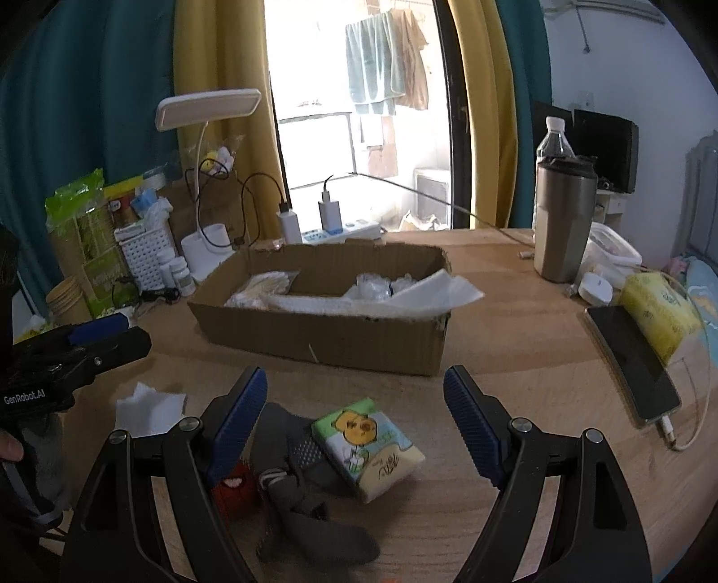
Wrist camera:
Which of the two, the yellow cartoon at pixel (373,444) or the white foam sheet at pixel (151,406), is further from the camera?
white foam sheet
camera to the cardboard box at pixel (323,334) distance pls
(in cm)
22.1
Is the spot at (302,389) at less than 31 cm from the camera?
Yes
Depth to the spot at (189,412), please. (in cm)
21.2
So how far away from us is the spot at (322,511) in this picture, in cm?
13.3
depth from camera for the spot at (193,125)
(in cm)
45.7
